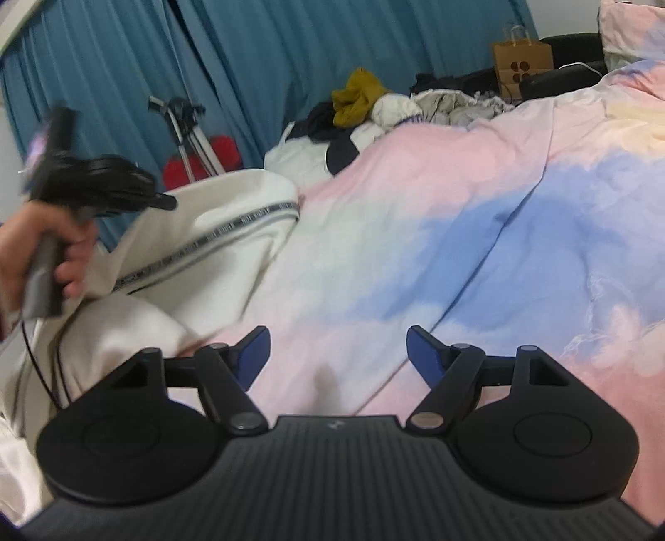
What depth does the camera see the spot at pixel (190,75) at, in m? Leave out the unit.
1.191
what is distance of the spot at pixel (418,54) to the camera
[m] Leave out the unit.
1.226
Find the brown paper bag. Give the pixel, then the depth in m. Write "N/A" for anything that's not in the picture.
(522,62), 0.998 meters
